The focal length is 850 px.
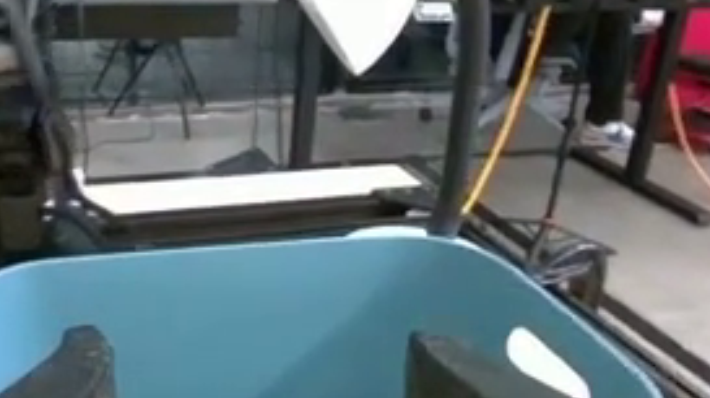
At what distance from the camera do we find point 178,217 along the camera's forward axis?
0.70 meters

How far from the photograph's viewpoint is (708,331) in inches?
96.26

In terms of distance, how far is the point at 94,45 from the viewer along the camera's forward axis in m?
3.49

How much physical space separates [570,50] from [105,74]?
185.2cm

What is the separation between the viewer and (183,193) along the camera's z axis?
0.77m

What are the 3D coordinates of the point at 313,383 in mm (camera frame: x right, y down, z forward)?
(-24, 102, 466)

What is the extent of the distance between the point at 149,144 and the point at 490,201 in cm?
129.7

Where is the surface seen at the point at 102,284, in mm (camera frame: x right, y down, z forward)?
(-123, 42, 397)

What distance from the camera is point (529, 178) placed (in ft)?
10.81

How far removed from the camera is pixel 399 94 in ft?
12.51

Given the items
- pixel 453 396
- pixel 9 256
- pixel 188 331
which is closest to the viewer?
pixel 453 396

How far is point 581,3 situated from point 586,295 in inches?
81.62

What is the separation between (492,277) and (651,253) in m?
2.56

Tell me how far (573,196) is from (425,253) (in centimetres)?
288.1

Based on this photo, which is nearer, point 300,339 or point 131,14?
point 300,339

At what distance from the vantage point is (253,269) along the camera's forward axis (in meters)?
0.43

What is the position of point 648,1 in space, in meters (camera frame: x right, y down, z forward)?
(0.871, -0.600, 2.789)

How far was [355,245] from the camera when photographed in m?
0.45

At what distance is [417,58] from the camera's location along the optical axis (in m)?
3.77

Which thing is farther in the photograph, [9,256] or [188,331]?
[9,256]

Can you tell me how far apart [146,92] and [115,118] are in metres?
0.18

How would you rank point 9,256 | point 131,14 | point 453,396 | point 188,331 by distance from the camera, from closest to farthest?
point 453,396 < point 188,331 < point 9,256 < point 131,14

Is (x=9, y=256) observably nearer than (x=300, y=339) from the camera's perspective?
No
